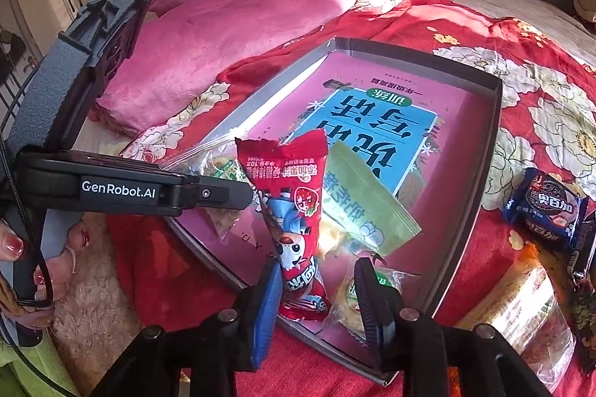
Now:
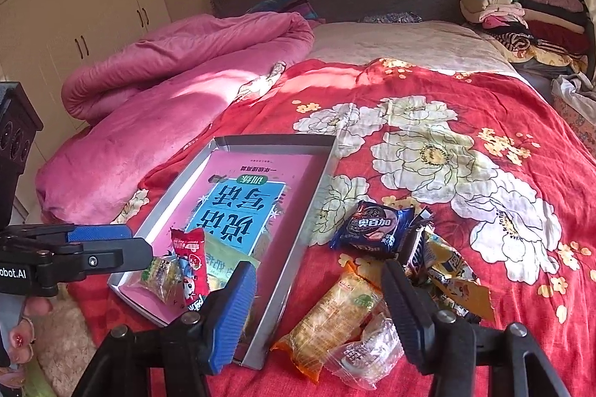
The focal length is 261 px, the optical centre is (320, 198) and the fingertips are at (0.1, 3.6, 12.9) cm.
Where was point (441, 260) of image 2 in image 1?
out of view
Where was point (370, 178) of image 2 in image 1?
[534, 144]
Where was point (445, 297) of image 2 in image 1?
out of view
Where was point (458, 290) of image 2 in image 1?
out of view
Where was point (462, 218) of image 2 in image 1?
out of view
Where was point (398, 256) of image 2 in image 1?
[578, 256]
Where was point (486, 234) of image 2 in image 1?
out of view
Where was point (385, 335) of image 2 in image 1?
[564, 356]
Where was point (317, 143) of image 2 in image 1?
[475, 79]
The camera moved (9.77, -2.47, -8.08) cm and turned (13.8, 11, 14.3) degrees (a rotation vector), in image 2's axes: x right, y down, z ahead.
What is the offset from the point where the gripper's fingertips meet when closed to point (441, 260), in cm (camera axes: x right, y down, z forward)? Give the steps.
Same point in image 1: out of view, so can't triangulate
Estimated depth ≈ 19.0 cm
Right of the camera ≈ 9.8 cm
Down from the camera ≈ 5.0 cm
From the fingertips = (right, down, depth) − fingertips = (9.8, 5.0, 19.0) − (0.1, 3.6, 12.9) = (9.7, 1.4, 6.1) cm
If I closed now, would that point be between the fingertips? no
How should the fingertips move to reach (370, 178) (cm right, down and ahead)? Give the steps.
Same point in image 1: (534, 144)
Lens distortion: too large to triangulate
Estimated depth ≈ 32.3 cm
Right of the camera = (x − centre x) × depth ÷ focal length = (370 − 320) × 32.3 ÷ 261 = 6.2 cm
Down from the camera = (y − centre y) × depth ÷ focal length = (178 − 198) × 32.3 ÷ 261 = -2.5 cm
From the fingertips = (right, down, depth) − fingertips = (6.2, -2.5, 32.3) − (0.1, 3.6, 12.9) = (6.1, -6.1, 19.4) cm
If I closed now, would that point be between the fingertips? no
